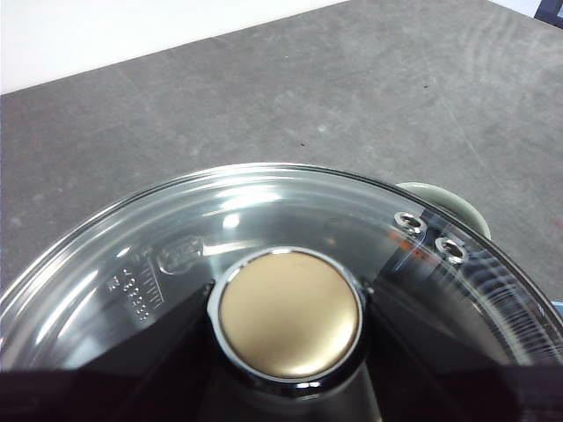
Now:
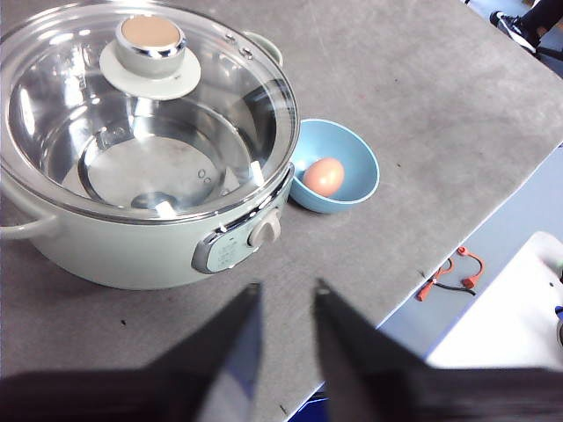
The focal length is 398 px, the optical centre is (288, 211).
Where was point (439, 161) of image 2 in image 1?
out of view
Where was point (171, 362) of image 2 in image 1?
on the gripper
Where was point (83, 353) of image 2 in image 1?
out of view
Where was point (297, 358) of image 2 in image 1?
out of view
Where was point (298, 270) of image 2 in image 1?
out of view
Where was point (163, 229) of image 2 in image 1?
out of view
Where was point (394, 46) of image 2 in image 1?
out of view
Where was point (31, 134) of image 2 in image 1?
out of view
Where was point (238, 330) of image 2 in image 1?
on the gripper
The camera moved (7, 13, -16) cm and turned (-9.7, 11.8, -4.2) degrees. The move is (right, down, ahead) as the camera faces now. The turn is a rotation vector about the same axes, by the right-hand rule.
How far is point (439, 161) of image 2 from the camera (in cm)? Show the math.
Same point in image 1: out of view, so can't triangulate
Depth ~ 56.5 cm
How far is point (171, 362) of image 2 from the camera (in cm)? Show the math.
Same point in image 1: it moves with the camera, so can't triangulate
Depth ~ 8.0 cm
